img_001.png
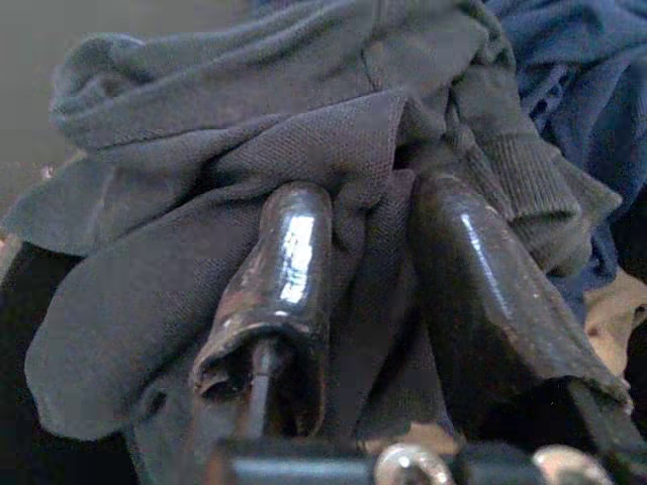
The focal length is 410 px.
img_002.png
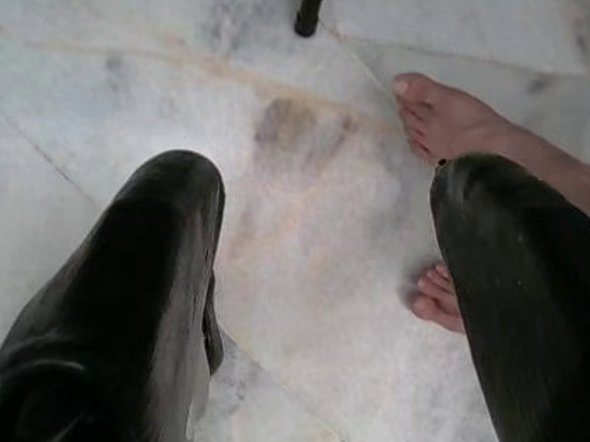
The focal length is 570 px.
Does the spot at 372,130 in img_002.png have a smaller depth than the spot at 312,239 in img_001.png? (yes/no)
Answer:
no
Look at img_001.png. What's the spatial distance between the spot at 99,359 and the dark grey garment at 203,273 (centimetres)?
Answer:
3.3
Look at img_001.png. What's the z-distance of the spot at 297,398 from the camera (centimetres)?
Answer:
6.2
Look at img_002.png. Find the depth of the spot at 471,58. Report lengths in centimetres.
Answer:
67.7
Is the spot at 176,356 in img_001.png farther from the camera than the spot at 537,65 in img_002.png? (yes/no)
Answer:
no
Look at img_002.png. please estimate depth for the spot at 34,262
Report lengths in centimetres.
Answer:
64.0
